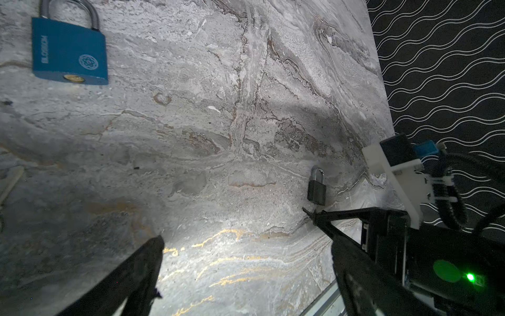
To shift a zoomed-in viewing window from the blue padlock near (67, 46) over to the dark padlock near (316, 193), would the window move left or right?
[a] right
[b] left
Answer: [a]
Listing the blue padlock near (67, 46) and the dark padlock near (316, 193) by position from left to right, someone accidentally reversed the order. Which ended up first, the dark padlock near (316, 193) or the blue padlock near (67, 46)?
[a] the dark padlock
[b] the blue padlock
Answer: [a]
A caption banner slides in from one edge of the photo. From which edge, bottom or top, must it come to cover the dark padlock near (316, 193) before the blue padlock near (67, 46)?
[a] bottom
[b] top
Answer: [a]
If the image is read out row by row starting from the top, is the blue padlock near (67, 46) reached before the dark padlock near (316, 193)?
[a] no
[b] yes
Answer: [b]
